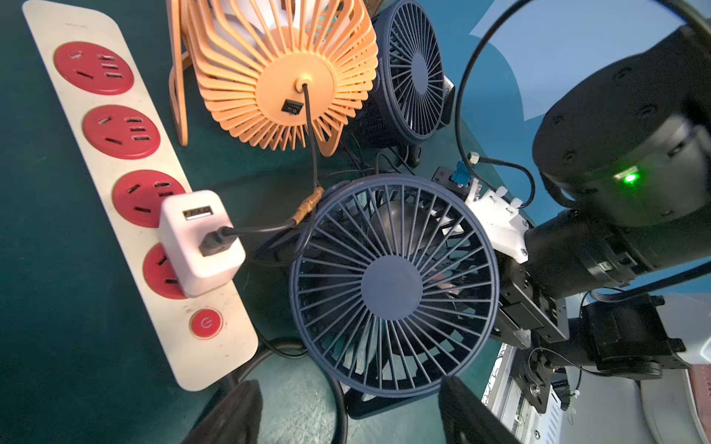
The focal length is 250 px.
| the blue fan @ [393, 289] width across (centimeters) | 12 |
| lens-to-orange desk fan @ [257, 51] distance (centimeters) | 14 |
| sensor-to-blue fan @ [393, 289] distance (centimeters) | 15 |
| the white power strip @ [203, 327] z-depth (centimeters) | 14 |
